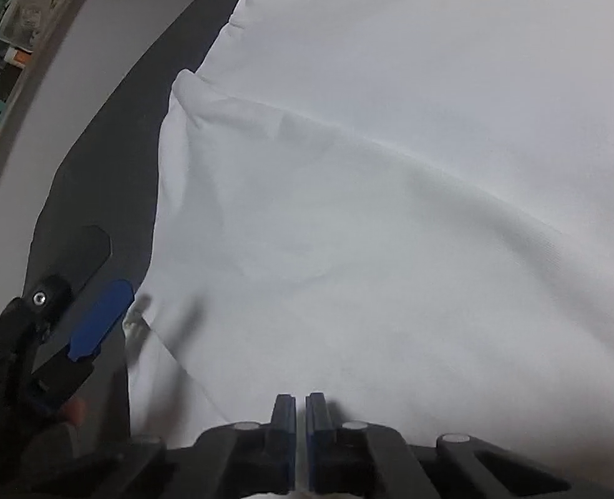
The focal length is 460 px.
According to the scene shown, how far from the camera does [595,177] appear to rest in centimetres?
14.0

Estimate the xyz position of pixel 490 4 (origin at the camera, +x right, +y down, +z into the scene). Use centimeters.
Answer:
(9.2, -12.5, 19.8)

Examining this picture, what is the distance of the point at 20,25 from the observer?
0.98m

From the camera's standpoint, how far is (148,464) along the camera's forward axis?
0.244 feet

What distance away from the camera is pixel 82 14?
3.233 feet

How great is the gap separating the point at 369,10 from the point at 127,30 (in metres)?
1.07

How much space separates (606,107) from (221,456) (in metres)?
0.17

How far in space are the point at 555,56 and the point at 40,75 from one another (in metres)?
1.01

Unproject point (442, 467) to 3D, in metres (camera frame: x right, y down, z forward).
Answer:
(0.026, 0.042, 0.080)

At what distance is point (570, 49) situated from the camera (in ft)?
0.53

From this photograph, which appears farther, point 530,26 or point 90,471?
point 530,26

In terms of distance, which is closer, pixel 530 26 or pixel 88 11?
pixel 530 26

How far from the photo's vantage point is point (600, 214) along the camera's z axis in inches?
5.28

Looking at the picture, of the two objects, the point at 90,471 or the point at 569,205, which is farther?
the point at 569,205

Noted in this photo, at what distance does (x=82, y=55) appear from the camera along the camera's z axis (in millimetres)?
952

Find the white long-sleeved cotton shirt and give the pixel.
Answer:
(447, 188)

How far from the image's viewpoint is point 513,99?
17.4 cm

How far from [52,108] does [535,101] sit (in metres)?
0.96
